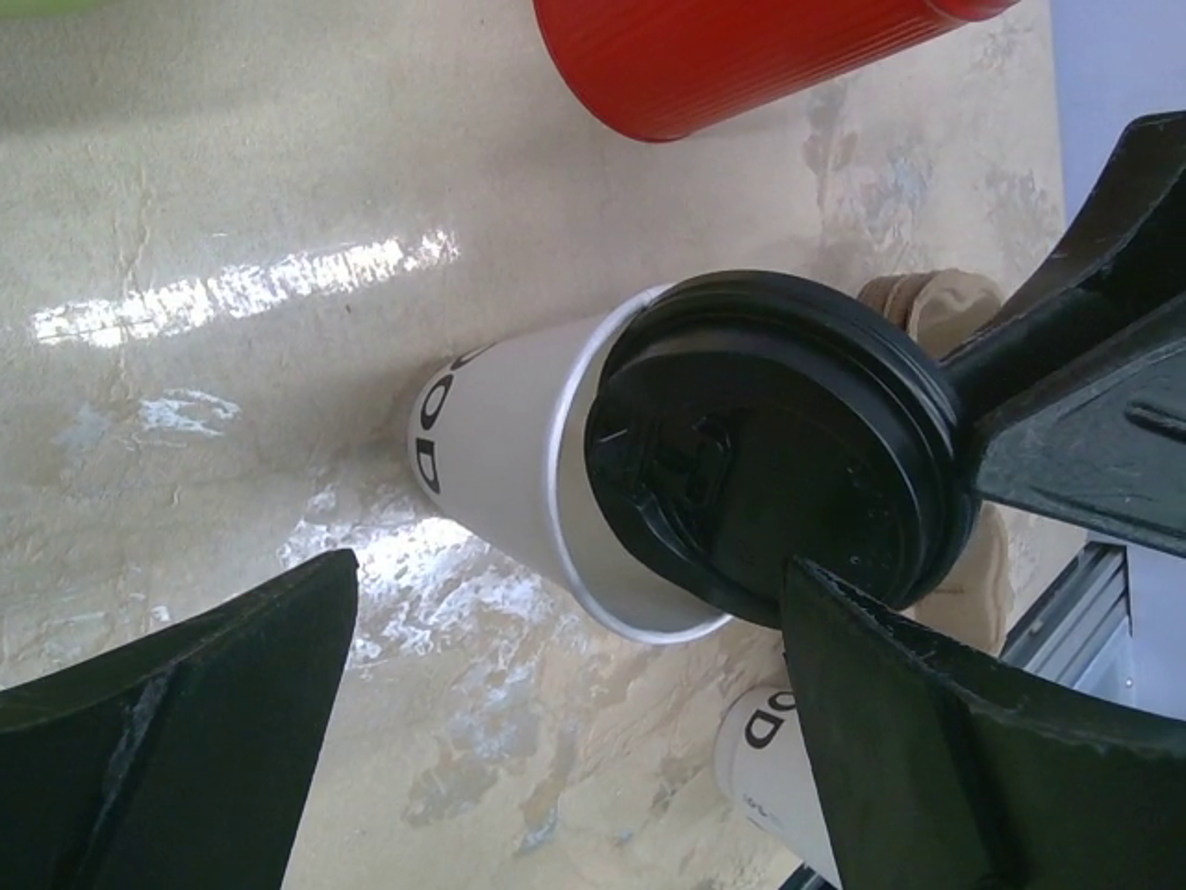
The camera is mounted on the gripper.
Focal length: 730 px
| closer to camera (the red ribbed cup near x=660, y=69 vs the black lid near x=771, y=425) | The black lid. |
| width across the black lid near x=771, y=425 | 8 cm. |
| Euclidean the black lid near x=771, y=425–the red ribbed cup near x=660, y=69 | 17 cm. |
